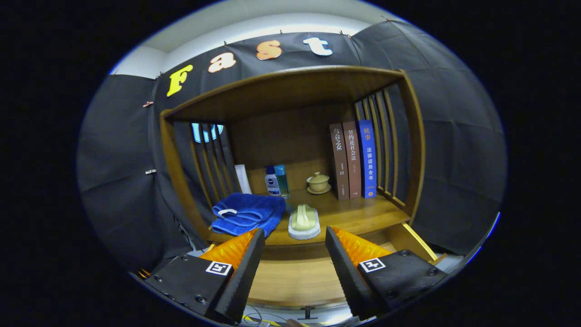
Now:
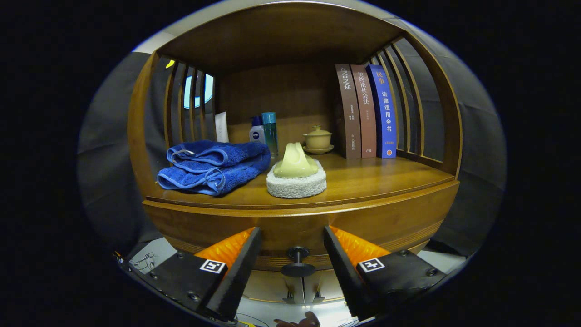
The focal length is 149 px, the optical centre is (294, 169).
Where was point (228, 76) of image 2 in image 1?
[237, 123]
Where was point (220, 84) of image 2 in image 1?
[231, 131]
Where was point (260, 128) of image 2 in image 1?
[273, 176]
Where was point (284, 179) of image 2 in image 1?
[298, 231]
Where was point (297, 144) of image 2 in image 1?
[304, 207]
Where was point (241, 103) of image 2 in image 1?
[253, 150]
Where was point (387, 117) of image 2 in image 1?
[370, 169]
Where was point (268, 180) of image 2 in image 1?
[289, 231]
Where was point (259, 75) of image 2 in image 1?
[265, 123]
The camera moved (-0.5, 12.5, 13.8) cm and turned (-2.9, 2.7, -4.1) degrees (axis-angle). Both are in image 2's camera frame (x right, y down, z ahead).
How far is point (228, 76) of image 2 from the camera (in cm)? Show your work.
Same point in image 1: (237, 123)
Lens distortion: too large to triangulate
Depth by eye ≈ 39.1 cm
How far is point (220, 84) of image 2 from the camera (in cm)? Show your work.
Same point in image 1: (231, 131)
Lens distortion: too large to triangulate
Depth by eye ≈ 40.2 cm
